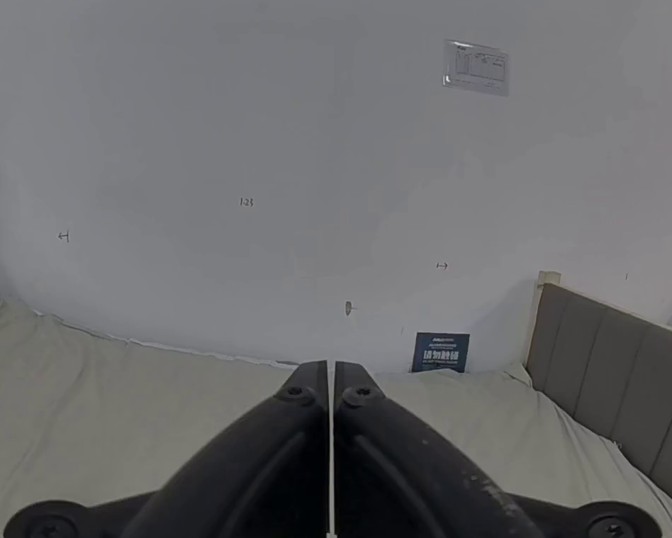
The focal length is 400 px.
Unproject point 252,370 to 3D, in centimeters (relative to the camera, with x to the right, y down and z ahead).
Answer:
(-23.1, 28.9, 110.6)

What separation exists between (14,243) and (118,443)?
3.321 feet

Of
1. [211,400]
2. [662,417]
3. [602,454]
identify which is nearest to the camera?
[662,417]

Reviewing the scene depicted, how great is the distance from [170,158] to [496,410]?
1.162 m

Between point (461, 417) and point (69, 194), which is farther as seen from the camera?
point (69, 194)

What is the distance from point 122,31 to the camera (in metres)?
1.052

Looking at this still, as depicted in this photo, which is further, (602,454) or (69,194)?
(69,194)

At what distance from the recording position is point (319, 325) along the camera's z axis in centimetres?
123.5

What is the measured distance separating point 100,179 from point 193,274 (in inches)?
17.44

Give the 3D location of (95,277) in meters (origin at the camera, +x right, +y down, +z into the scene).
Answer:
(-0.796, 0.058, 1.195)

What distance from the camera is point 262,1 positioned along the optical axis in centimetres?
105.4

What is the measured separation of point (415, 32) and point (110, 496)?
1.376 m

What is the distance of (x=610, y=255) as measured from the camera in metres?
1.229

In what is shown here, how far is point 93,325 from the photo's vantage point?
122.1 cm

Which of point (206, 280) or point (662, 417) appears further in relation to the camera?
point (206, 280)

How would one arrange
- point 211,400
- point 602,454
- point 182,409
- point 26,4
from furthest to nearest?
point 26,4
point 211,400
point 182,409
point 602,454

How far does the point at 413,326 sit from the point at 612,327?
1.974ft

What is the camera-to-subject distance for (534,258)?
122.2cm

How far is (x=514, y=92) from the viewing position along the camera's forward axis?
1.128m

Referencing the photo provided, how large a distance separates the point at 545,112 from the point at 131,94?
4.480 ft

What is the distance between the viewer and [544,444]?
759mm

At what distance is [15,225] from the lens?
116.1 cm

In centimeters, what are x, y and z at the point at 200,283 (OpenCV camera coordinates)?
(-41.4, 5.3, 120.4)
